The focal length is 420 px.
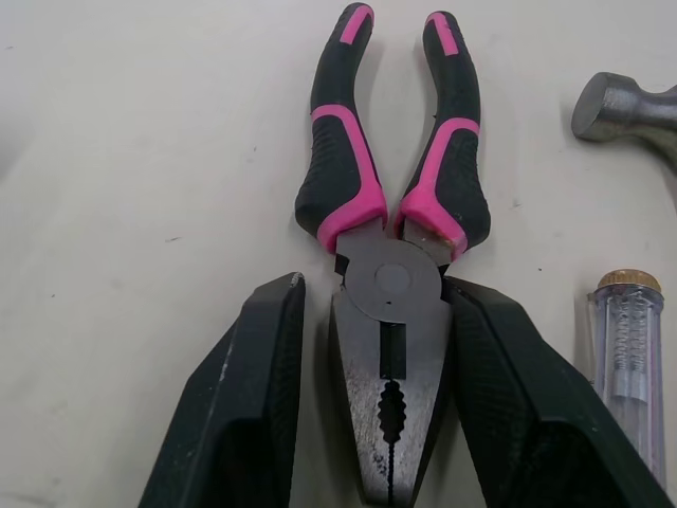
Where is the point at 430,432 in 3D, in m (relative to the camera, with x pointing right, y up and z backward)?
(0.016, -0.031, -0.073)

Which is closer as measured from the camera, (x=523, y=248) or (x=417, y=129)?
(x=523, y=248)

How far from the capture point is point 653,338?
3.44 inches

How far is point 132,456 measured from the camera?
3.37 inches

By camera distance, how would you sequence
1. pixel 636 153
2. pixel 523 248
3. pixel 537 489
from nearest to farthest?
pixel 537 489 → pixel 523 248 → pixel 636 153

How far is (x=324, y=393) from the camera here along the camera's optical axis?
0.096 metres

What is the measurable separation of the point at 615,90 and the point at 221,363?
0.133 metres

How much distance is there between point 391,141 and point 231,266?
64 mm

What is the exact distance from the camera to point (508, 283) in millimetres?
109

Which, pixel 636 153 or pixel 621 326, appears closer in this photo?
pixel 621 326

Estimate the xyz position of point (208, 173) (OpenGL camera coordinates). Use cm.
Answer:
(-3.9, 2.5, -12.3)

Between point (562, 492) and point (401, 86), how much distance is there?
0.127 meters

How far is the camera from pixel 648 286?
9.1cm

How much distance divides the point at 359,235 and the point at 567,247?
0.062 m

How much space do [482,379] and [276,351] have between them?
3.5cm

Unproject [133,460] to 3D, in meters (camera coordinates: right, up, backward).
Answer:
(-0.043, -0.043, -0.085)

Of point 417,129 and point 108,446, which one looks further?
point 417,129

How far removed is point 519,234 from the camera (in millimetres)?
116

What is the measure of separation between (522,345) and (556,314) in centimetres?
4.7

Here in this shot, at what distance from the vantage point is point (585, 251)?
114mm

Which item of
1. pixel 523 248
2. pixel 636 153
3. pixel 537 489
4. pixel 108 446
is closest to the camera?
pixel 537 489

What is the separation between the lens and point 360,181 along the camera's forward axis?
0.320 ft

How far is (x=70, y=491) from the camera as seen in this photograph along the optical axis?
8.2cm
